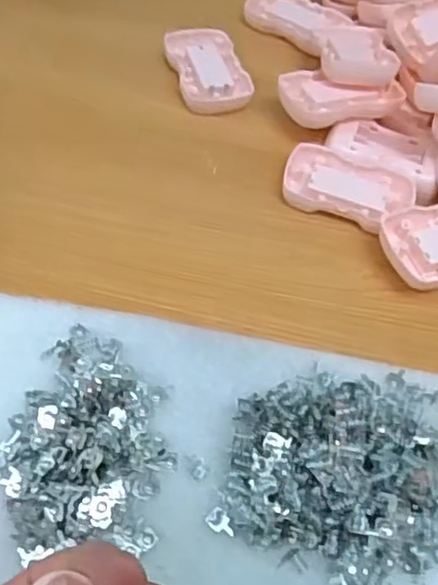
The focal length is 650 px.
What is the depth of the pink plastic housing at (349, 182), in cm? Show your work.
Edge pixels: (288, 158), (415, 203)
Actual size ≈ 9.4 cm
Size in the image = √((415 − 288)² + (203 − 158)²) = 135 px
Depth = focal length × actual size / size in the image = 650 × 9.4 / 135 = 45.3 cm
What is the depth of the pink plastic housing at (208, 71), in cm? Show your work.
Edge pixels: (190, 29), (225, 113)
Actual size ≈ 7.2 cm
Size in the image = √((225 − 190)² + (113 − 29)²) = 91 px
Depth = focal length × actual size / size in the image = 650 × 7.2 / 91 = 51.4 cm
